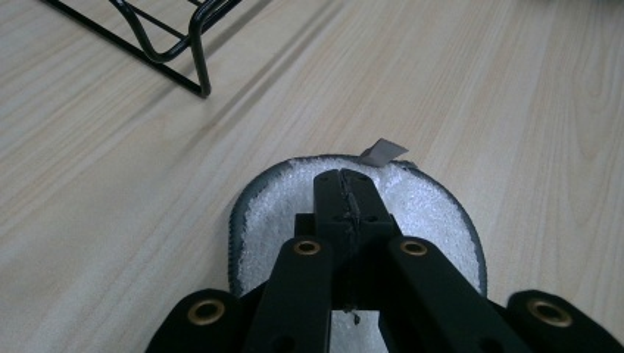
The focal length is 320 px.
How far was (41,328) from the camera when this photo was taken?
100 mm

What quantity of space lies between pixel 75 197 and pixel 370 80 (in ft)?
0.466

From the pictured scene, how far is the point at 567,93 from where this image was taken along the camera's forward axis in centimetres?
19.1

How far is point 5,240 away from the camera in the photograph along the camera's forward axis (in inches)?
4.29

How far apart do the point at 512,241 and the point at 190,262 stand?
136 millimetres

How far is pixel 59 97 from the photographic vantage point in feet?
0.443

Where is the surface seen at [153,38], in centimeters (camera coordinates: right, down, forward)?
(-7.8, -6.8, 15.6)

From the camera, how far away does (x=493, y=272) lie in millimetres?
134

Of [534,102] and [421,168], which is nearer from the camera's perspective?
[421,168]

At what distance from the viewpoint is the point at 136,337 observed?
10.4cm

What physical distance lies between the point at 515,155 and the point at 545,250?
0.161 ft

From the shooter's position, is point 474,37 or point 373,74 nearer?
point 373,74

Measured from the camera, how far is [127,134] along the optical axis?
0.133m

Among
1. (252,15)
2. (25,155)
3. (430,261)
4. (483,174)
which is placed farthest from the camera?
(252,15)

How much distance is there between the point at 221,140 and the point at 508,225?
0.135m

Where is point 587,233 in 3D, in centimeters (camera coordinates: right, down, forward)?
(13.1, 2.7, 15.1)

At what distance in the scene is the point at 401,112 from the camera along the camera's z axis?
163mm

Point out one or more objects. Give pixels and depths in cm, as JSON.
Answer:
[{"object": "slipper", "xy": [433, 221], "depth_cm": 12.6}, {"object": "small tag", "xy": [383, 152], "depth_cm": 11.7}]
